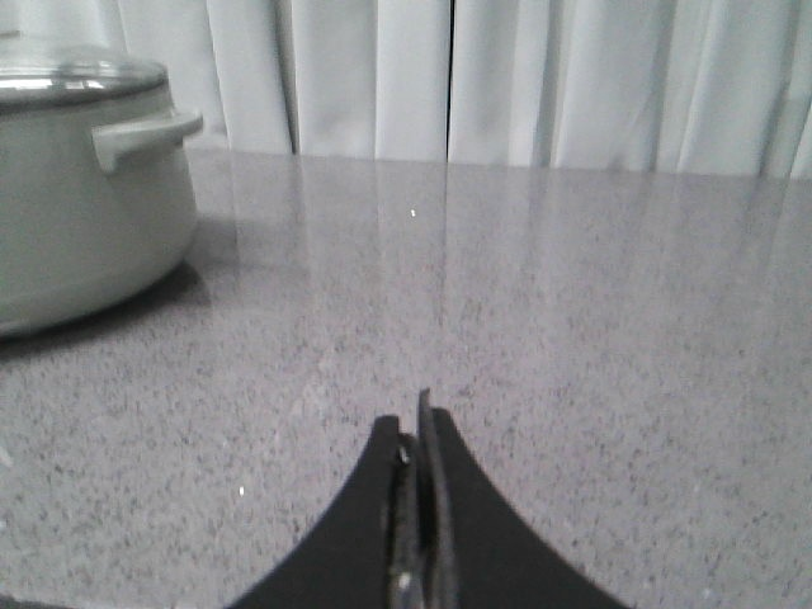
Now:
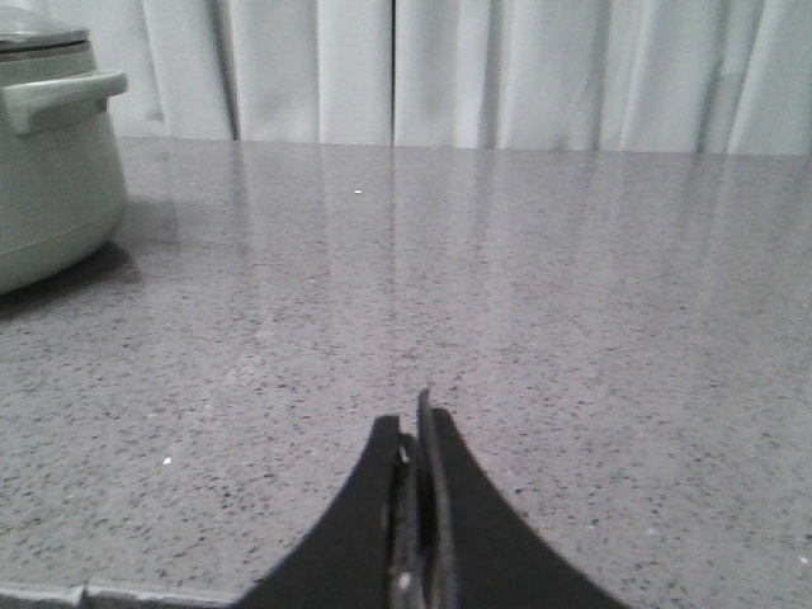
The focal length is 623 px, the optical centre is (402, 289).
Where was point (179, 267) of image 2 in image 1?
[245, 289]
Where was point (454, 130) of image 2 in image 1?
[509, 146]
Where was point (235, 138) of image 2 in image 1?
[294, 153]
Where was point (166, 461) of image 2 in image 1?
[241, 491]
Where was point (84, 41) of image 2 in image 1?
[163, 82]
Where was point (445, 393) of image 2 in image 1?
[502, 435]
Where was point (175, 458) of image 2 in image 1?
[248, 489]
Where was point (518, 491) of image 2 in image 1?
[575, 543]
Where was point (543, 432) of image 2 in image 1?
[599, 481]
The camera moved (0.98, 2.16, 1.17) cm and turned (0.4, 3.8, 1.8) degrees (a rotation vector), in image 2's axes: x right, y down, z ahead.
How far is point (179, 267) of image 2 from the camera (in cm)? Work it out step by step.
In image 1: (245, 289)
Lens distortion: small
Without the rotation = (245, 289) rotated by (-0.4, -3.8, -1.8) degrees = (200, 299)
Disparity in y = 299 − 267 = 32 px
Pixels from centre = 299 − 289 = 10 px
Depth = (focal length × move down − pixels from centre × move ahead) / disparity = (623 × 2.16 − 10 × 1.17) / 32 = (1345.68 − 11.7) / 32 = 1333.98 / 32 = 41.7 cm
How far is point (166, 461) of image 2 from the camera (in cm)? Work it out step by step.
In image 1: (241, 491)
Lens distortion: small
Without the rotation = (241, 491) rotated by (-0.4, -3.8, -1.8) degrees = (202, 506)
Disparity in y = 506 − 461 = 45 px
Pixels from centre = 506 − 289 = 217 px
Depth = (focal length × move down − pixels from centre × move ahead) / disparity = (623 × 2.16 − 217 × 1.17) / 45 = (1345.68 − 253.89) / 45 = 1091.79 / 45 = 24.3 cm
